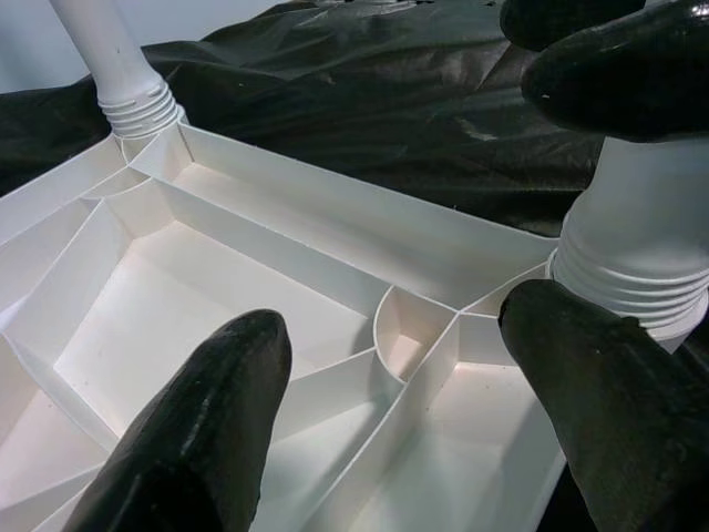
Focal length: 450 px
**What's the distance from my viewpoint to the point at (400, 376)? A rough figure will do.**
19 centimeters

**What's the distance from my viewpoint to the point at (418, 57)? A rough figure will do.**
40 centimeters

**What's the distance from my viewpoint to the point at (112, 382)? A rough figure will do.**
20 centimeters

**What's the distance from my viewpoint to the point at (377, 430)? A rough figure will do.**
16 centimeters

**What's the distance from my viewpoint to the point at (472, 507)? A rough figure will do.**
15 centimeters

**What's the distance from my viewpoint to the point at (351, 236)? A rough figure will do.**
24 centimeters

